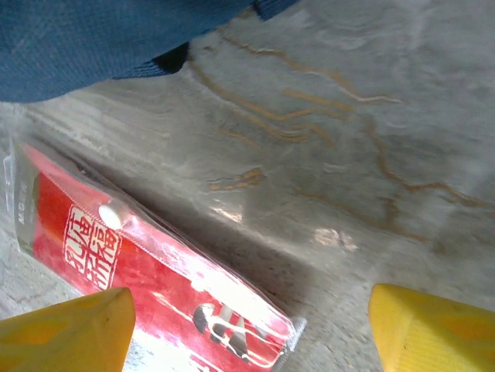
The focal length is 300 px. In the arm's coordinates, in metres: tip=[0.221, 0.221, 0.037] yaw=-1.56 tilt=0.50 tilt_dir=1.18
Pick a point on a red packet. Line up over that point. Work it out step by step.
Red packet: at (78, 224)
Where the gripper would land: (279, 266)
Gap right in the image: about -0.104 m
Gap up in the image: about 0.004 m
Image right, in the arm's axes = (cos(yaw), sin(yaw)) = (cos(-1.56), sin(-1.56)) = (0.011, -1.000)
Image up, in the arm's axes = (-sin(yaw), cos(yaw)) = (1.000, 0.011)
Move = gap right * image right + gap up * image up = -0.104 * (0.011, -1.000) + 0.004 * (1.000, 0.011) = (0.003, 0.104) m
Target = tip + move = (0.221, 0.221) + (0.003, 0.104) = (0.224, 0.325) m
Length of the move = sqrt(0.003^2 + 0.104^2) = 0.104 m
Lined up to begin with (within 0.02 m)? 0.104 >= 0.02, so no
